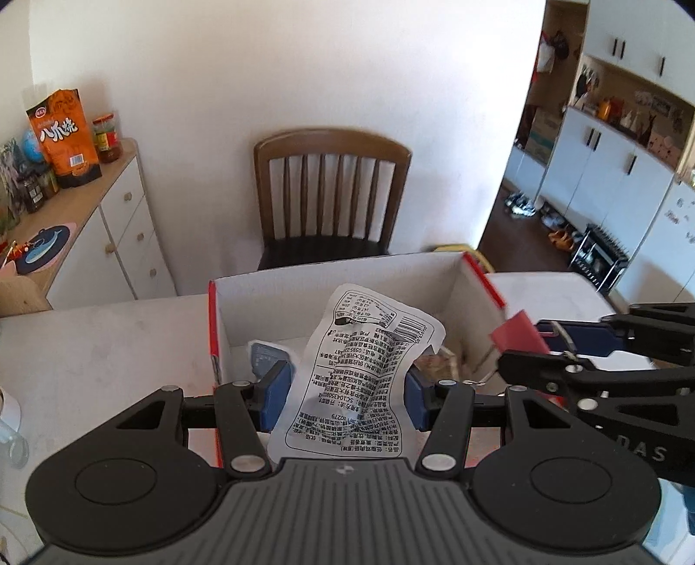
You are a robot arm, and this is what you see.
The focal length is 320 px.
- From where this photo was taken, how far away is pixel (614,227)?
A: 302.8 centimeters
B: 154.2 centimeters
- B
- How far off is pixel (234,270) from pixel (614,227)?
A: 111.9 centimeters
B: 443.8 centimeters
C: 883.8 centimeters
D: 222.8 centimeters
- D
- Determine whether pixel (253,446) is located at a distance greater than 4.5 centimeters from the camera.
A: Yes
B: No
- A
